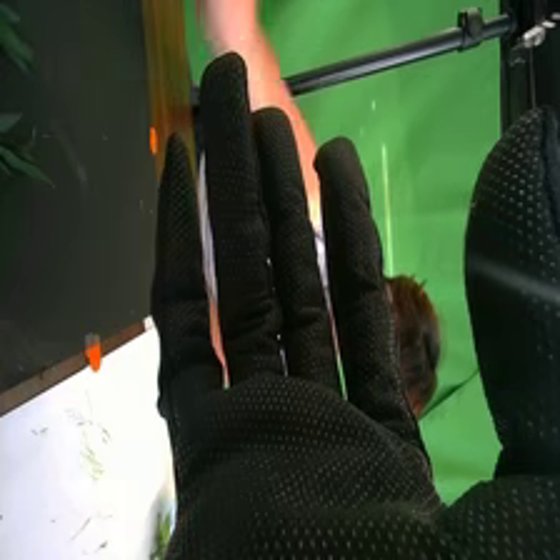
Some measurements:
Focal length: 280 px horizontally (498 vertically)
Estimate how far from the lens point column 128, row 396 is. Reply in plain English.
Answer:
In this image, the depth of point column 128, row 396 is roughly 269 millimetres.
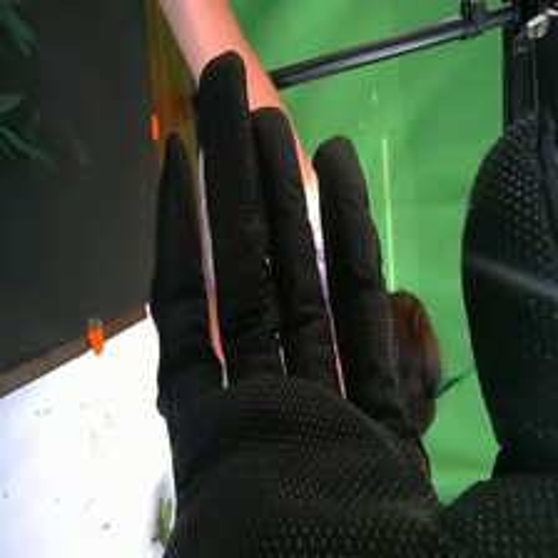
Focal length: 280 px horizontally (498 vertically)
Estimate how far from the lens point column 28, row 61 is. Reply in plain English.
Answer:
In this image, the depth of point column 28, row 61 is roughly 193 millimetres.
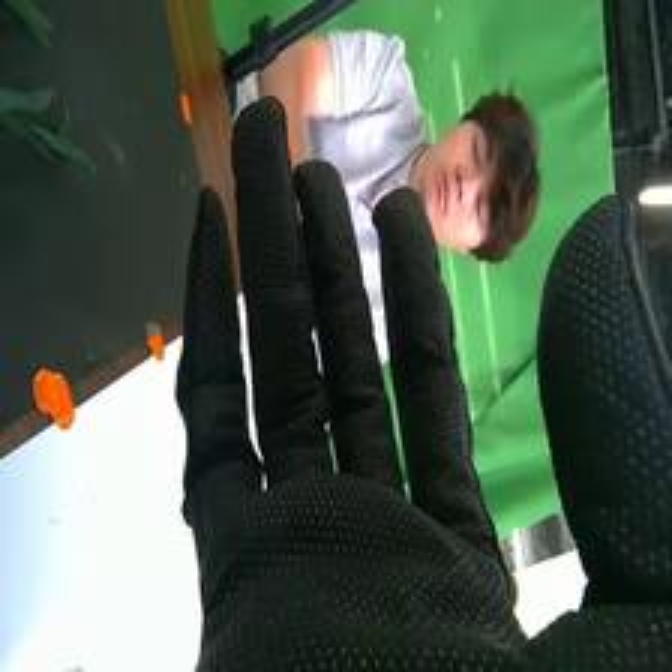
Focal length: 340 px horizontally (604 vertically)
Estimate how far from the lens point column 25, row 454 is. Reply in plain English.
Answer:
In this image, the depth of point column 25, row 454 is roughly 161 millimetres.
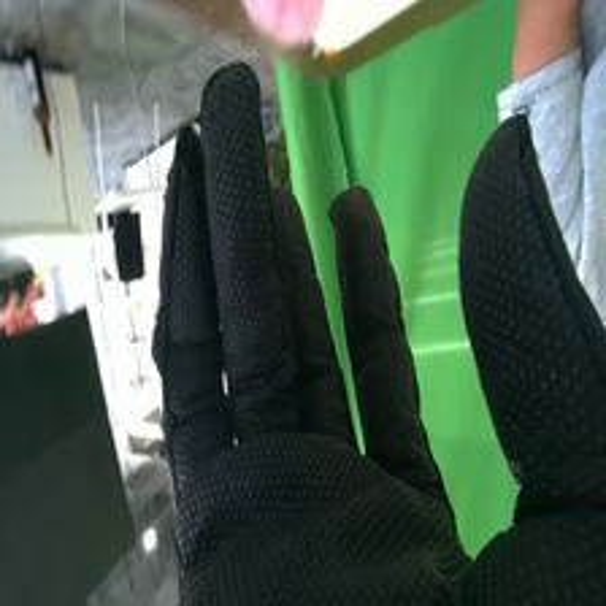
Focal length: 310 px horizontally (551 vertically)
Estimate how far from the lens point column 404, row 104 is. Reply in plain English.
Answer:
In this image, the depth of point column 404, row 104 is roughly 1068 millimetres.
